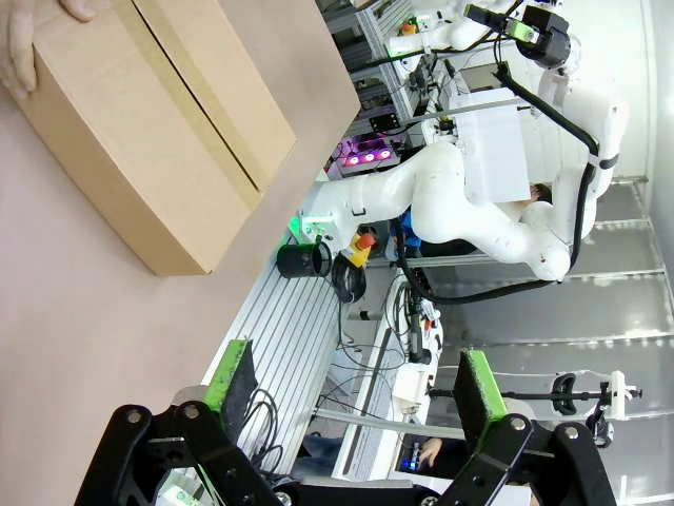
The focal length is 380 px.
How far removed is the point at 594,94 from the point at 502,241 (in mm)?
367

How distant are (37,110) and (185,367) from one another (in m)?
0.36

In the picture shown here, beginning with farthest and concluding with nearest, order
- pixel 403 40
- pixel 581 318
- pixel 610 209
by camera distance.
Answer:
1. pixel 610 209
2. pixel 581 318
3. pixel 403 40

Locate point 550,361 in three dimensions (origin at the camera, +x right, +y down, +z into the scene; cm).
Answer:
(156.9, 75.8, 245.6)

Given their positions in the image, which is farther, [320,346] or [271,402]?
[320,346]

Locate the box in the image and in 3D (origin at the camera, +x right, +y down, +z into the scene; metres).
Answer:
(159,131), at (-0.174, -0.124, 0.333)

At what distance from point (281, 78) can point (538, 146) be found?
3.02m

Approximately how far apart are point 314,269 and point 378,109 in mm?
1247

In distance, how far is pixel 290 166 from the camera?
27.09 inches

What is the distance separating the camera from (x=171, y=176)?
345 millimetres

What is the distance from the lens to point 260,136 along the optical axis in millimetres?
462

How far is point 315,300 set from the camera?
3.276ft

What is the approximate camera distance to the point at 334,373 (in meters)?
1.09

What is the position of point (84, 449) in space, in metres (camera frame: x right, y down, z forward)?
(-0.280, 0.212, 0.321)

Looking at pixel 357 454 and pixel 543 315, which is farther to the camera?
pixel 543 315

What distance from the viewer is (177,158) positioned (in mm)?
352

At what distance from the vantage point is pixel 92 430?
0.33m

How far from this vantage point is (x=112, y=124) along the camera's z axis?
0.937ft
